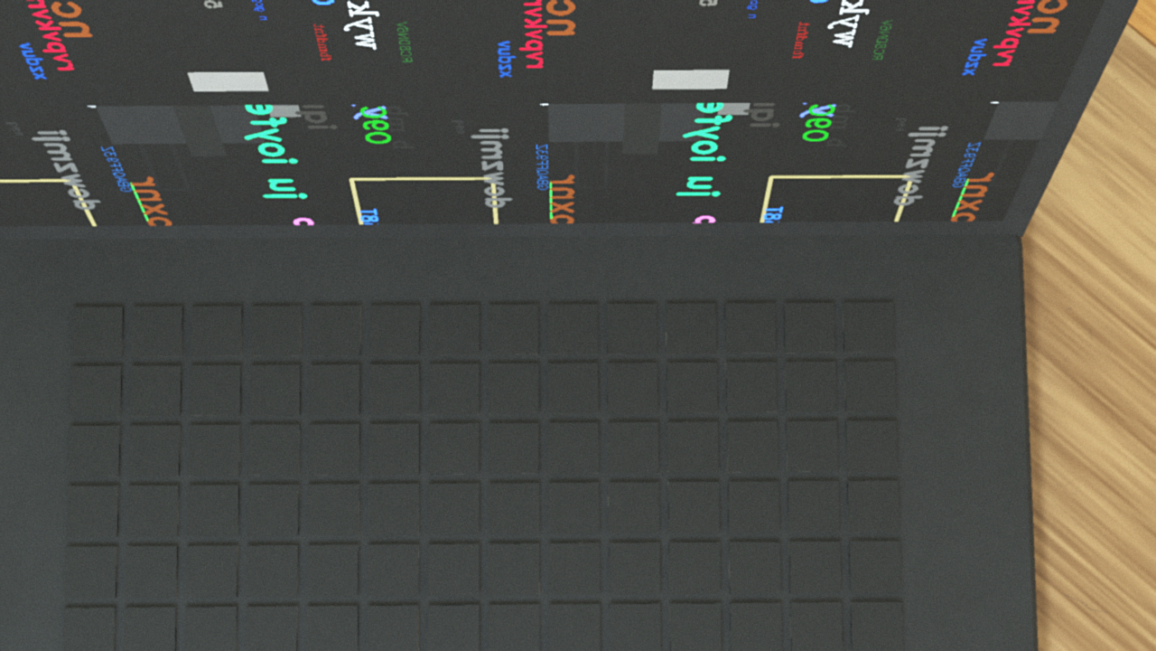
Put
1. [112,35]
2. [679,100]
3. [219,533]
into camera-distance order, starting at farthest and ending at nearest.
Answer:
[219,533] → [679,100] → [112,35]

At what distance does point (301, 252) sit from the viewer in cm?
52.5

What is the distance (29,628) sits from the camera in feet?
1.67

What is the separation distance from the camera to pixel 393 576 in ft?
1.68

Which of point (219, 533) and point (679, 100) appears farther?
point (219, 533)

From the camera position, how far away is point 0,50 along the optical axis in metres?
0.43

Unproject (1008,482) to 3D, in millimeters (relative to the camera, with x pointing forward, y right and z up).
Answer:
(518, 137, -50)

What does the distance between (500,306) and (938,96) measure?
0.503 feet

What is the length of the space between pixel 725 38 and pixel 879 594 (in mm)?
188

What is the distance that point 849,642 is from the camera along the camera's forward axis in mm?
512

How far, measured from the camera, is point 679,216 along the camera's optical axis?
0.52m

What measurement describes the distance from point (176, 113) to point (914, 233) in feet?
0.77

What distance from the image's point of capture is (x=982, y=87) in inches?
17.86

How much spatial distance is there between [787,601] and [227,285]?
0.20m

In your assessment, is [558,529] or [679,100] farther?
[558,529]

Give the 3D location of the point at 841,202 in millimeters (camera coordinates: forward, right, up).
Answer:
(508, 82, 38)

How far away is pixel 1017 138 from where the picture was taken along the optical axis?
0.48 m

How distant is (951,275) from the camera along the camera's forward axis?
20.69 inches

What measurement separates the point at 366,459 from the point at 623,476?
82mm

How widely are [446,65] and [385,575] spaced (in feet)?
0.55

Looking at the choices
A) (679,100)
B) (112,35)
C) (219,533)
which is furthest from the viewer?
(219,533)

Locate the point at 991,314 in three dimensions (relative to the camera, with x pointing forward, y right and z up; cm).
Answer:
(52.4, 13.3, 0.4)

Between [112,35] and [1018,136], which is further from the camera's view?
[1018,136]
